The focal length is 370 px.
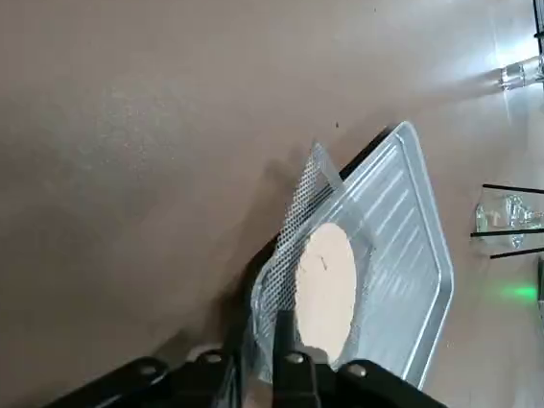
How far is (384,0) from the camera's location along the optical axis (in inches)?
13.69

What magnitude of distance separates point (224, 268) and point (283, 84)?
11.7 cm

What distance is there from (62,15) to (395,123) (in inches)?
11.11

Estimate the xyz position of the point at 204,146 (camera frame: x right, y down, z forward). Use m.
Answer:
(-0.032, -0.028, 0.181)

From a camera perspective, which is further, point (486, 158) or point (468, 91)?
point (486, 158)

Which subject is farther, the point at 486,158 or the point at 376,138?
the point at 486,158

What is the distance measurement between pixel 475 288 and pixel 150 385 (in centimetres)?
51.4

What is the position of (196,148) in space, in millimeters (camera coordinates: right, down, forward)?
(-35, -26, 177)

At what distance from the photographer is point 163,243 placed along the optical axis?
6.32 inches

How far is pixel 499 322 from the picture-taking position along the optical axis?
58.6 cm

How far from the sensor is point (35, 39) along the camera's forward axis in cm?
13.1

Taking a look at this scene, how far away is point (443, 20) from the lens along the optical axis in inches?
19.02

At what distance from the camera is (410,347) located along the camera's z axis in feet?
1.066

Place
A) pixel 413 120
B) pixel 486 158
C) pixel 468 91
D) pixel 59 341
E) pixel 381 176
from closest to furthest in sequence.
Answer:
1. pixel 59 341
2. pixel 381 176
3. pixel 413 120
4. pixel 468 91
5. pixel 486 158

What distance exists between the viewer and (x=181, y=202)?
16.9 centimetres

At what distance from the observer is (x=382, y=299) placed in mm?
296

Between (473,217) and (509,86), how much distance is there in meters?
0.438

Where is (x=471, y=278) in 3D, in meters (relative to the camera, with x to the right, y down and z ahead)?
(0.269, 0.101, 0.488)

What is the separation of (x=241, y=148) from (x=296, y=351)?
0.384 ft

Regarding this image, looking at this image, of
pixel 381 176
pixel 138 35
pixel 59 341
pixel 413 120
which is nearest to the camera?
pixel 59 341

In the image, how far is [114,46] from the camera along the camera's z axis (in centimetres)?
15.2

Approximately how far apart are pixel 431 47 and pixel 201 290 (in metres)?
0.416

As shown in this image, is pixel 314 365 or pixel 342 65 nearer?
pixel 314 365
